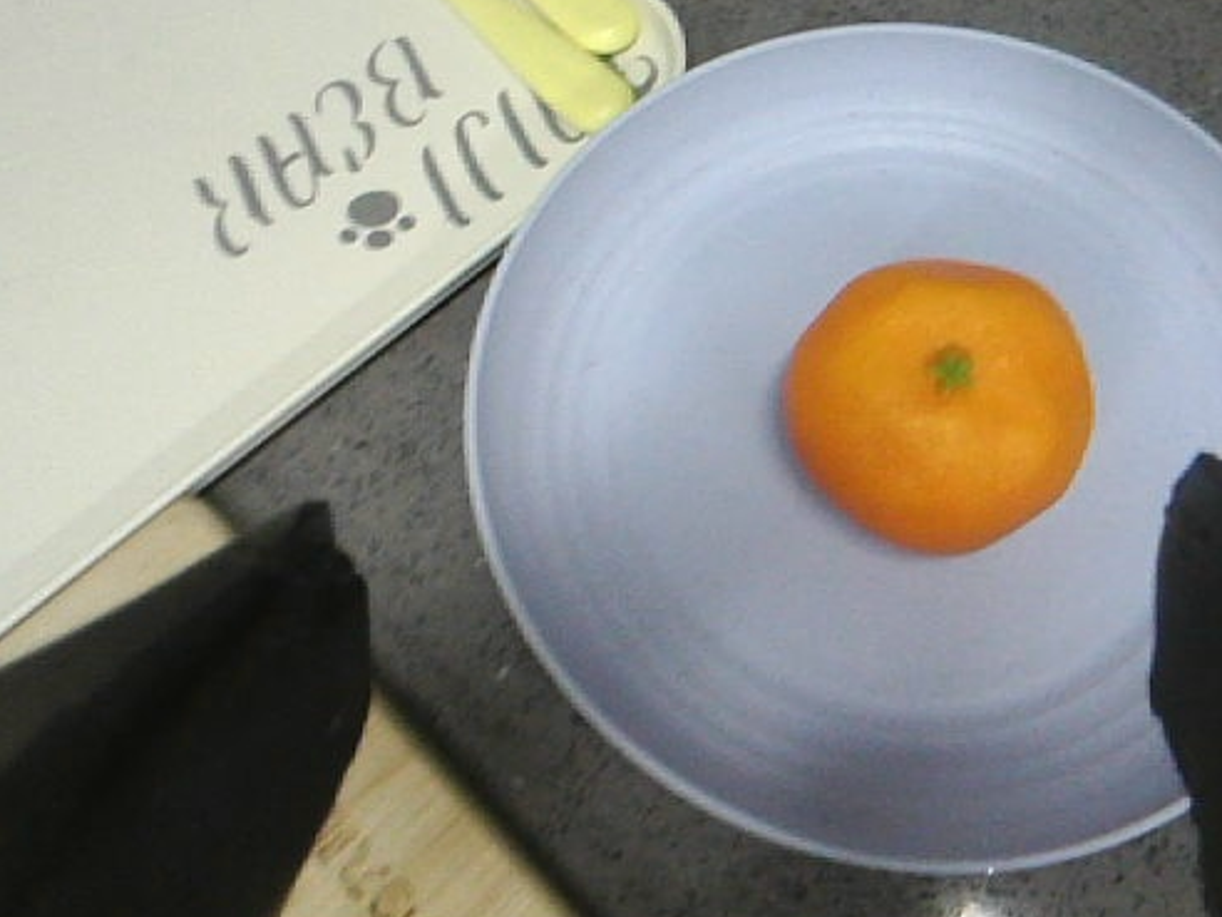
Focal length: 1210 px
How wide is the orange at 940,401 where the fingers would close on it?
68 millimeters

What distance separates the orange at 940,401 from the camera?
267 millimeters

